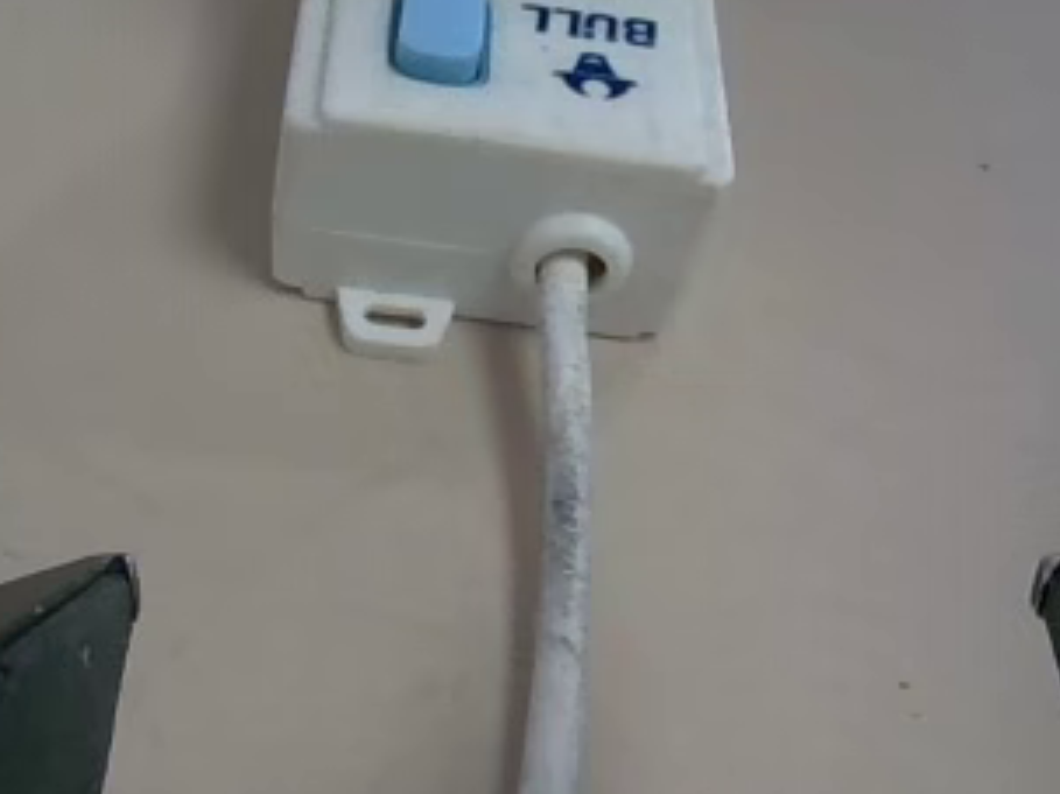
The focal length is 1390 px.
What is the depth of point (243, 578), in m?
0.166
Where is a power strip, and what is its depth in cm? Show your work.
Pixel: (502, 96)
Endpoints: (302, 8), (711, 8)
Apparent span = 711 − 302 = 409 px
True span ≈ 5.5 cm
Distance from the camera = focal length × true span ÷ apparent span = 1390 × 5.5 ÷ 409 = 18.7 cm
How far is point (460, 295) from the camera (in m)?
0.188
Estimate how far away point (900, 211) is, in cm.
22.2
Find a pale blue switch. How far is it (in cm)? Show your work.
Pixel: (439, 26)
Endpoints: (392, 23), (486, 30)
Apparent span = √((486 − 392)² + (30 − 23)²) = 94 px
True span ≈ 1.2 cm
Distance from the camera = focal length × true span ÷ apparent span = 1390 × 1.2 ÷ 94 = 17.7 cm
